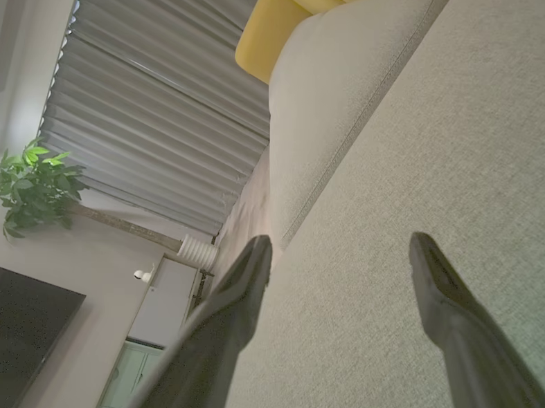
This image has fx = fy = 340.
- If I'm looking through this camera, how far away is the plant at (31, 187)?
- around 317cm
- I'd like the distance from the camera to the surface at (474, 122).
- around 20cm
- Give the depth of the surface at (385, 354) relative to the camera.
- around 18cm
